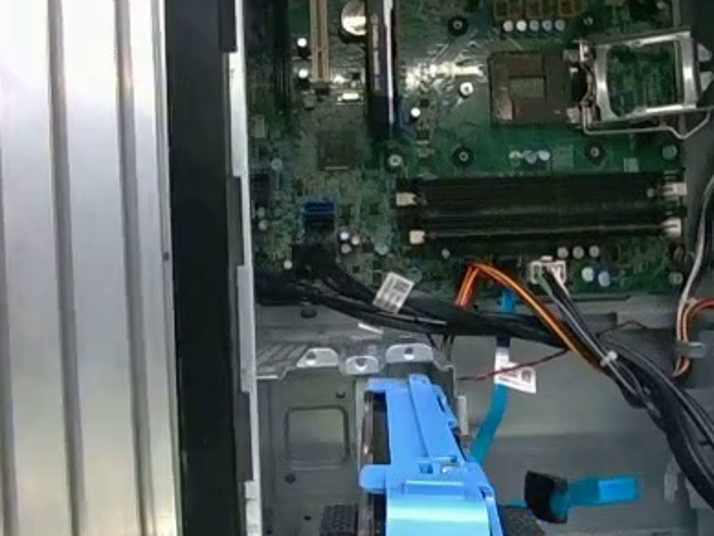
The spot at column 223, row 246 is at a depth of 25.6 cm.
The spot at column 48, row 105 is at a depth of 43.4 cm.
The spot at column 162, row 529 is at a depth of 43.5 cm.
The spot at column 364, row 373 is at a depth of 27.3 cm.
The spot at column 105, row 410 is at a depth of 43.5 cm.
